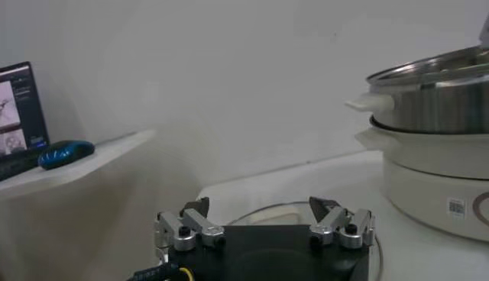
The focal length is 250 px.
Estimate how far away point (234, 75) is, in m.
0.67
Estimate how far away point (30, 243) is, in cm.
85.7
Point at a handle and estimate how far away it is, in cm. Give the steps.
Position in the image: (374, 102)
Opposite edges: (348, 101), (393, 103)
Apparent span = √((393 − 348)² + (103 − 101)²) = 45 px
Real span ≈ 6.9 cm
Depth = focal length × real span ÷ apparent span = 250 × 6.9 ÷ 45 = 38.3 cm
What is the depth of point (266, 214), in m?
0.51
